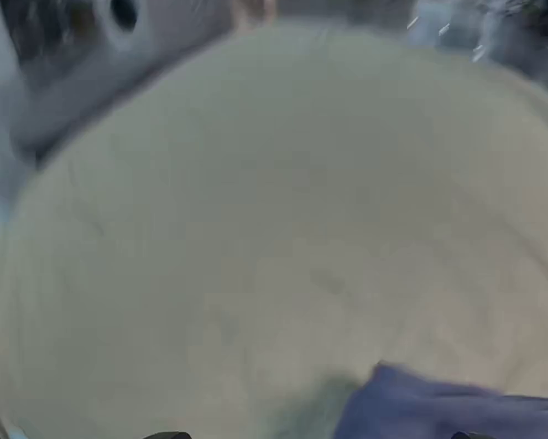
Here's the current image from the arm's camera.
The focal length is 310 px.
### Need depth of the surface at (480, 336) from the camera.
The surface at (480, 336) sits about 22.5 cm away.

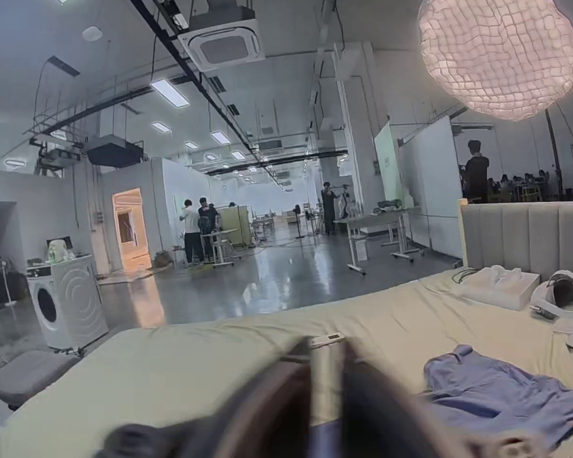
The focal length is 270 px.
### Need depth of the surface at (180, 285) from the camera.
The surface at (180, 285) sits about 462.2 cm away.

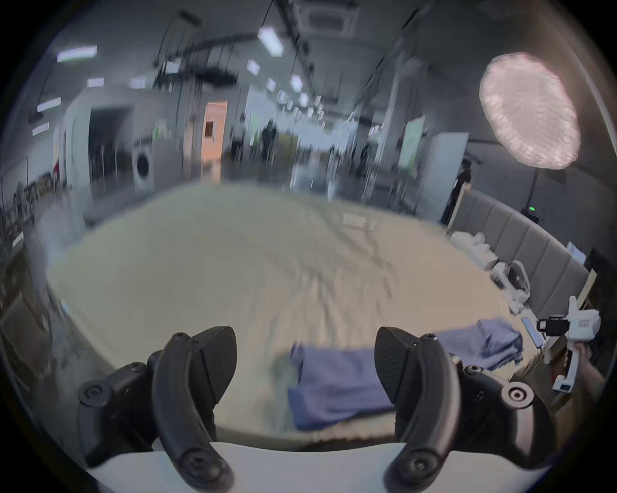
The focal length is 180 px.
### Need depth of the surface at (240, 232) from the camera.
The surface at (240, 232) sits about 55.1 cm away.

